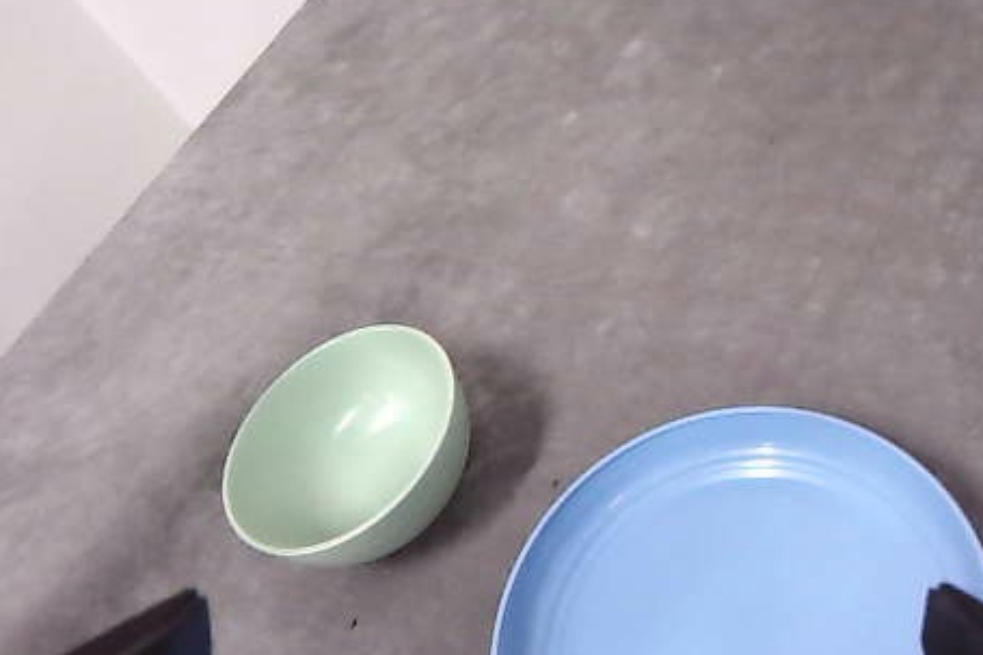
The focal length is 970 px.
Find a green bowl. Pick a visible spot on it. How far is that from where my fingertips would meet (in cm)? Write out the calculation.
Where the fingertips would meet: at (573, 618), depth ≈ 12.3 cm
Green bowl: at (348, 452), depth ≈ 55.8 cm
Forward = object depth − fingertip depth = 55.8 − 12.3 = 43.5 cm
Right of the fingertips ≈ -12.6 cm
Down from the fingertips ≈ 1.0 cm
Distance = √(forward² + right² + down²) = √(43.5² + (-12.6)² + 1.0²) = 45.3 cm
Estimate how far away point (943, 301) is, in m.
0.45
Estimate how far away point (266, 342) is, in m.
0.66
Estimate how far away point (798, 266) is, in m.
0.50
